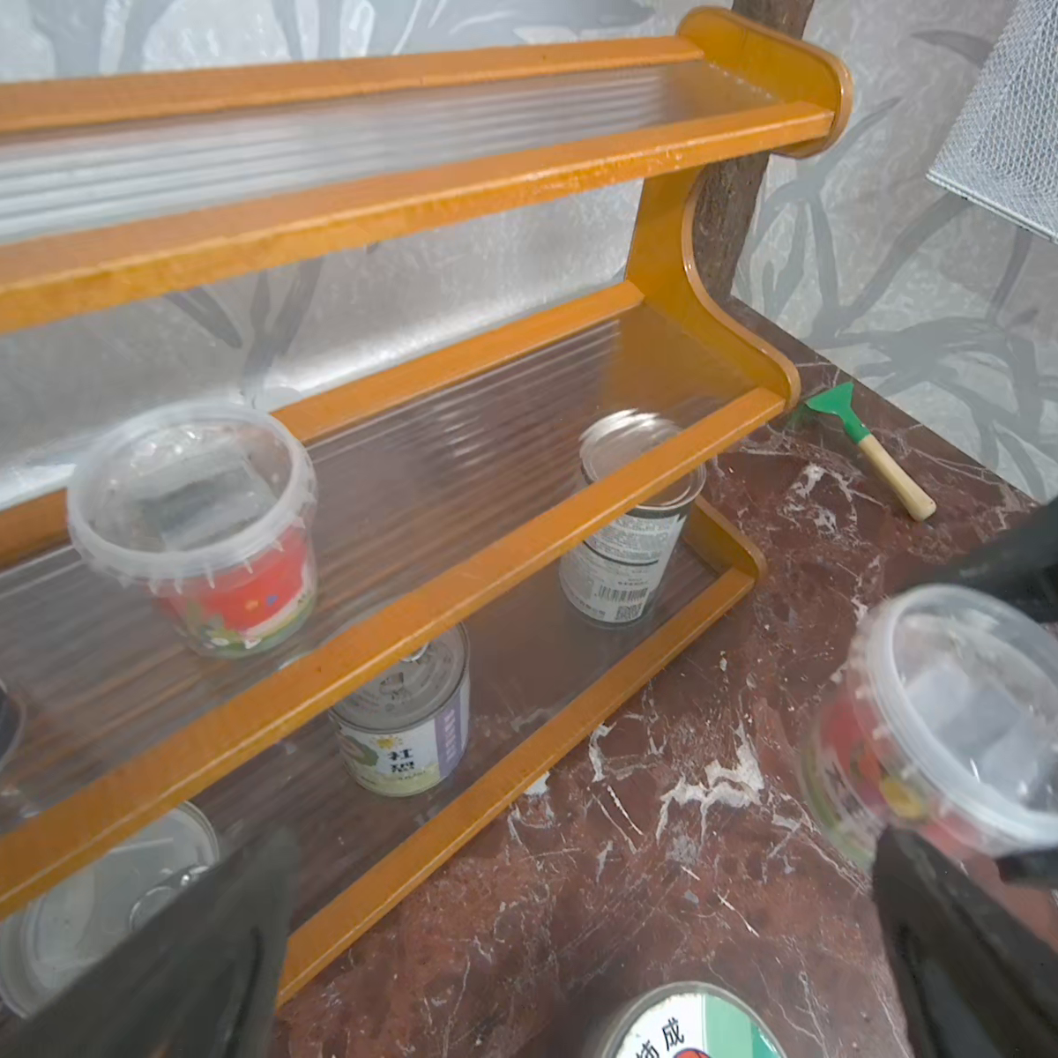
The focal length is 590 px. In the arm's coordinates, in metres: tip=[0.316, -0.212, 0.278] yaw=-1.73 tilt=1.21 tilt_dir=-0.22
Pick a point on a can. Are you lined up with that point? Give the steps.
Can: pixel (402, 721)
Spot straight below the gripper: (496, 1022)
Error right in the image ~ -0.057 m
Error up in the image ~ 0.096 m
Image right, in the arm's axes = (cos(yaw), sin(yaw)) = (cos(-1.73), sin(-1.73)) = (-0.159, -0.987)
Image up, in the arm's axes = (-sin(yaw), cos(yaw)) = (0.987, -0.159)
Move = error right * image right + error up * image up = -0.057 * (-0.159, -0.987) + 0.096 * (0.987, -0.159) = (0.104, 0.041) m
Goal = tip + move = (0.316, -0.212) + (0.104, 0.041) = (0.420, -0.171) m
Distance to move = sqrt(0.104**2 + 0.041**2) = 0.112 m
Lined up (within 0.02 m)? 0.112 >= 0.02, so no
